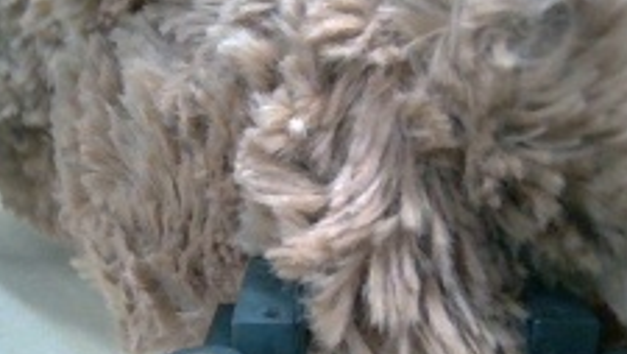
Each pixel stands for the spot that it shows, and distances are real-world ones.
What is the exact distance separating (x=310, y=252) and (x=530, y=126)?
0.031m

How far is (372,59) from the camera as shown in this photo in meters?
0.078

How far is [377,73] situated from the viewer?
0.078 m

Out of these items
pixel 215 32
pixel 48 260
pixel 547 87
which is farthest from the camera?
pixel 48 260

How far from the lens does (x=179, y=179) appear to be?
97 millimetres

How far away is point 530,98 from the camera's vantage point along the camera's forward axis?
72 mm

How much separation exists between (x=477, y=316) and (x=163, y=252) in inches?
2.25

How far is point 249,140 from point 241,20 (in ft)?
0.060

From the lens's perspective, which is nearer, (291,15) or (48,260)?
(291,15)

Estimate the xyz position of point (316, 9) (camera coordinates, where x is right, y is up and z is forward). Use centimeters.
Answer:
(0.0, 2.1, 8.1)

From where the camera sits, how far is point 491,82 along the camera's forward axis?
7.3 centimetres

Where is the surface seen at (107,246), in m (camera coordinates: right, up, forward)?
(-0.042, -0.014, 0.126)

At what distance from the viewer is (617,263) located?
0.239ft

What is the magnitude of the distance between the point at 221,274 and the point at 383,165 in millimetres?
34

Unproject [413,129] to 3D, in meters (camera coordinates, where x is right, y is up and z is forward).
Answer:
(0.013, 0.006, 0.077)

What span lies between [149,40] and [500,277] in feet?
0.228

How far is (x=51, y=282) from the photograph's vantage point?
8.92 inches

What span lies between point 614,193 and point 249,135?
46 mm

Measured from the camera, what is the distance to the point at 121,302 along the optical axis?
127 millimetres

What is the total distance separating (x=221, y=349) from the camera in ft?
0.241

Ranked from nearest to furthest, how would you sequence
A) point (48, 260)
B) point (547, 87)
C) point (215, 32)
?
point (547, 87) → point (215, 32) → point (48, 260)

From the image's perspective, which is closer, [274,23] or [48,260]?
[274,23]

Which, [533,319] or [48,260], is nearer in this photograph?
[533,319]
